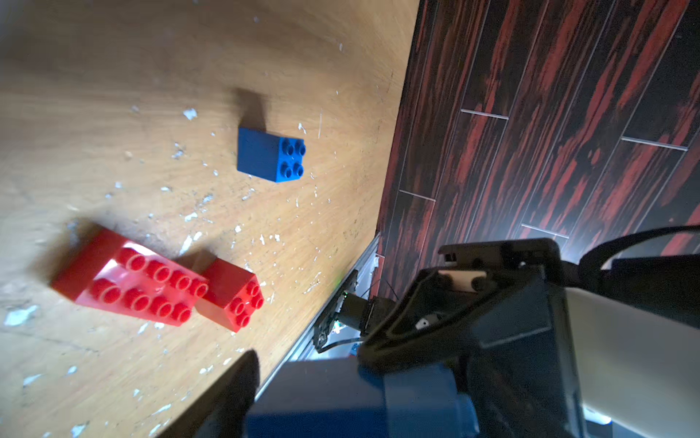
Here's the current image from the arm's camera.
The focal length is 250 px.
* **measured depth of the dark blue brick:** 18.4 centimetres
